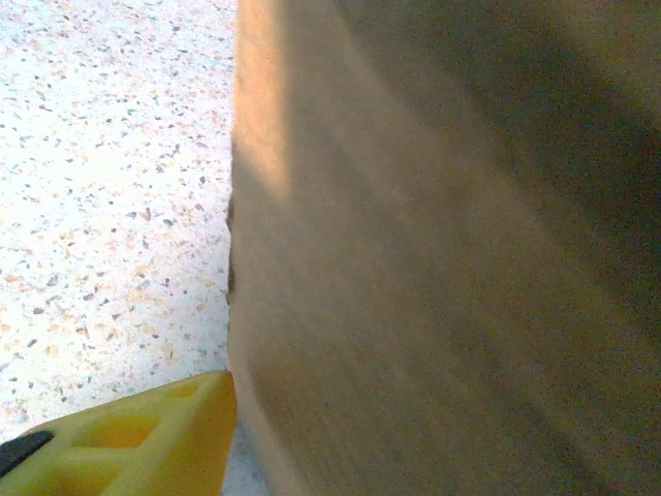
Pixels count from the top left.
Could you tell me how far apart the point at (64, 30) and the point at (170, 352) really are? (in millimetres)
Around 168 mm, point to point.
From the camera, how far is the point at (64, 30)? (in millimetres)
Depth: 195 mm.
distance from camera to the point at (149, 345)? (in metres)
The point at (149, 345) sits about 0.148 m away.
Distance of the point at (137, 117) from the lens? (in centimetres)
That's 18.6 cm.
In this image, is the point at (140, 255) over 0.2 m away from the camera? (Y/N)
N
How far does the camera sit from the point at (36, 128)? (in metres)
0.170 m or so.
